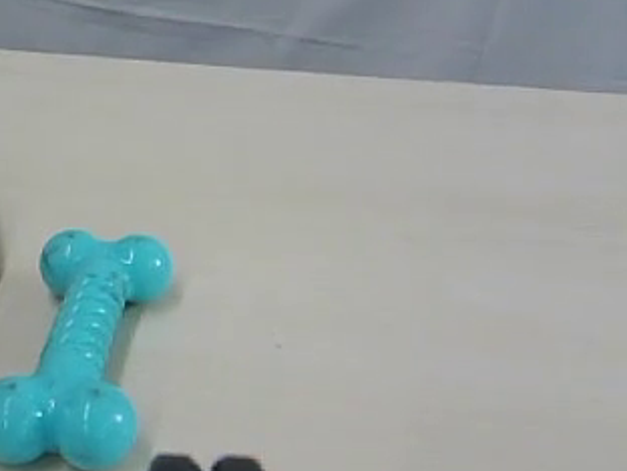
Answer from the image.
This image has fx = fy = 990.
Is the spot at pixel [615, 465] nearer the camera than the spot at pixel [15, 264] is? yes
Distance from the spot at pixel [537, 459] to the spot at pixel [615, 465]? roughly 28 millimetres
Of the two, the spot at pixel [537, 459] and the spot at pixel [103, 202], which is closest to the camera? the spot at pixel [537, 459]
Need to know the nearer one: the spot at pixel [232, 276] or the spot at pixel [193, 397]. the spot at pixel [193, 397]
